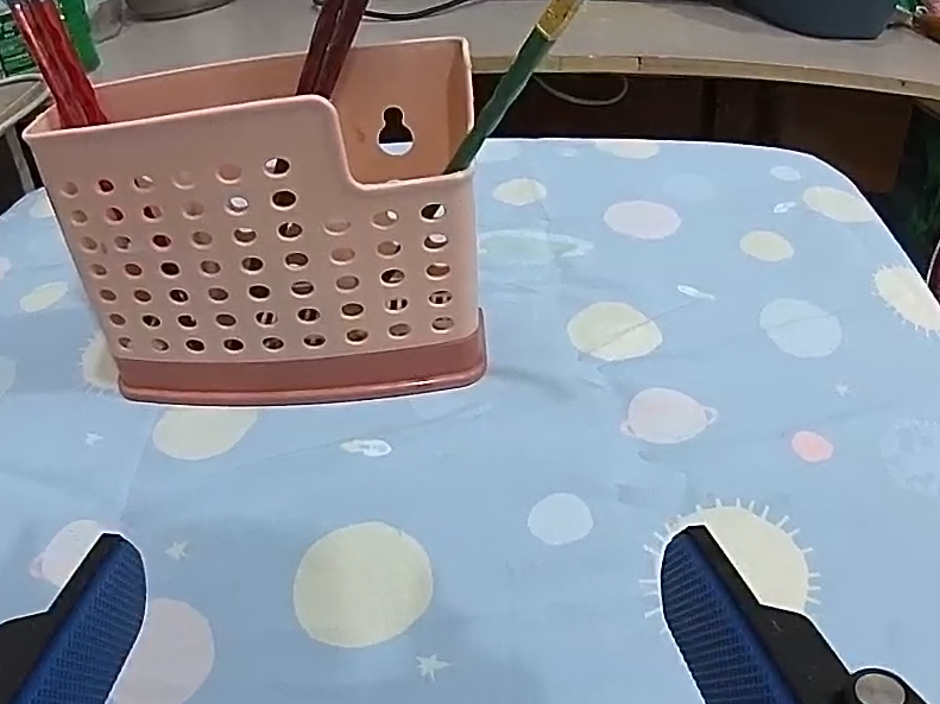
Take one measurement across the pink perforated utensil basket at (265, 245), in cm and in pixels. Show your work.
Physical size ≈ 15.9 cm
Edges: (243, 61), (279, 403)
Size in the image = √((279 − 243)² + (403 − 61)²) = 344 px
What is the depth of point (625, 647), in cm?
23.1
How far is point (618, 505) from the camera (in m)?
0.277
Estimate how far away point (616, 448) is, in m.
0.300
